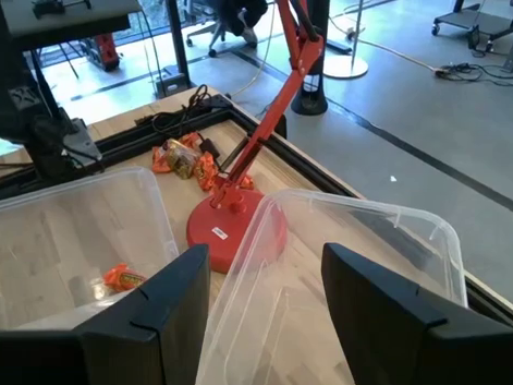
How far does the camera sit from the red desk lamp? 526 millimeters
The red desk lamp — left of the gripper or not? yes
